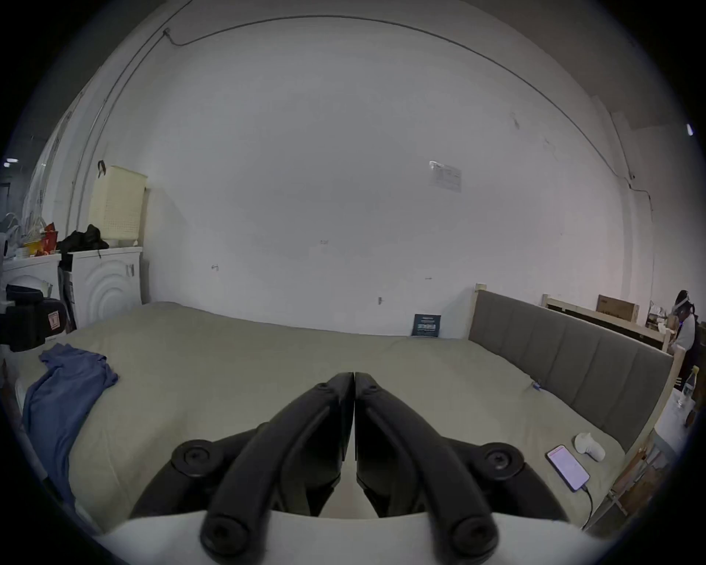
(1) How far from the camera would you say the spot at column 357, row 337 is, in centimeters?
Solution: About 103 centimeters.
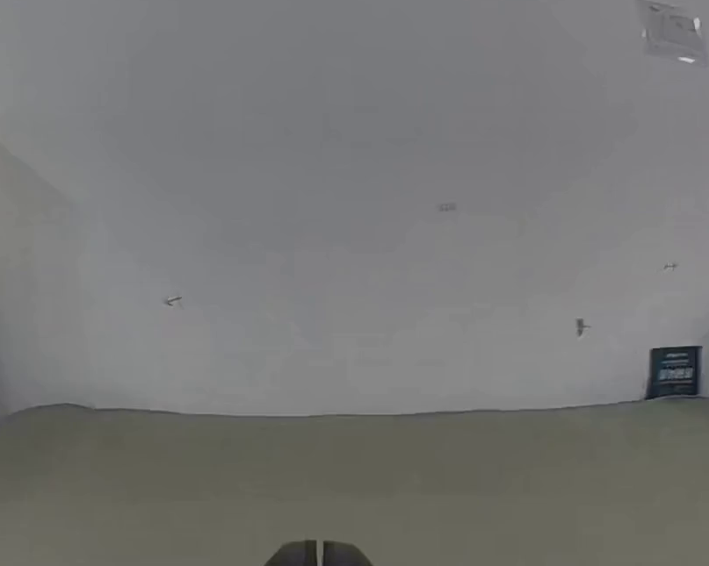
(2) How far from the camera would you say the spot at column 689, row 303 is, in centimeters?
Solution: About 114 centimeters.
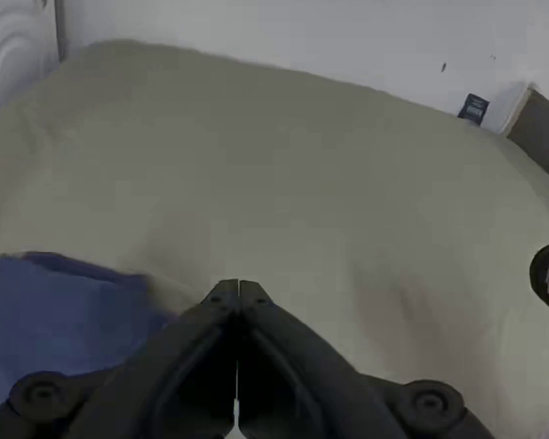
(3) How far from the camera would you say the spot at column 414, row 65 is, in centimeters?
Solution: About 95 centimeters.
